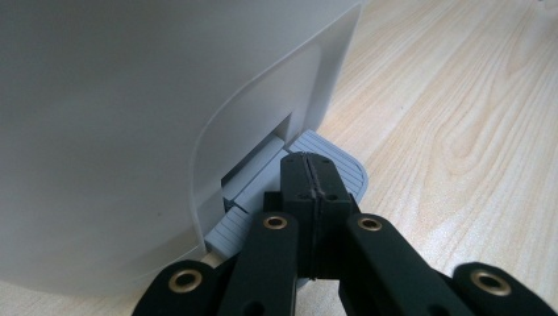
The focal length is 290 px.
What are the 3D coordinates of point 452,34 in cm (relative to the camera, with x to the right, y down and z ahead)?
(13.9, -9.9, 22.8)

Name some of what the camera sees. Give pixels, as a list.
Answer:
- grey pedal (257, 191)

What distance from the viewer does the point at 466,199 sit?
13.4cm

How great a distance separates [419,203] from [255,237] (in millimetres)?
97

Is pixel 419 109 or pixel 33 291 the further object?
pixel 419 109

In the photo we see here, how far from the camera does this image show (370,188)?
13.4 centimetres

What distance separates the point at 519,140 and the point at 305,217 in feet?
0.517

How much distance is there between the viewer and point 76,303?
3.79 inches

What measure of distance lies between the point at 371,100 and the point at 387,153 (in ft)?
0.132

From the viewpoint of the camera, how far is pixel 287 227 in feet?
0.219

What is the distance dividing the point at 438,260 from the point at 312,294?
55mm

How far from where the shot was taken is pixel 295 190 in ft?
0.258

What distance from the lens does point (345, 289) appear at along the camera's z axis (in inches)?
2.82

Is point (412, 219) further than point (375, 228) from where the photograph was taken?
Yes

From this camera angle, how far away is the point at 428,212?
129 mm

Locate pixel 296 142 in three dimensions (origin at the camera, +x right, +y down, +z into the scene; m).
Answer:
(0.007, -0.006, 0.113)

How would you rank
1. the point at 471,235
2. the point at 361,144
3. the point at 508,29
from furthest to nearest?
the point at 508,29
the point at 361,144
the point at 471,235

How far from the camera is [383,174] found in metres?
0.140
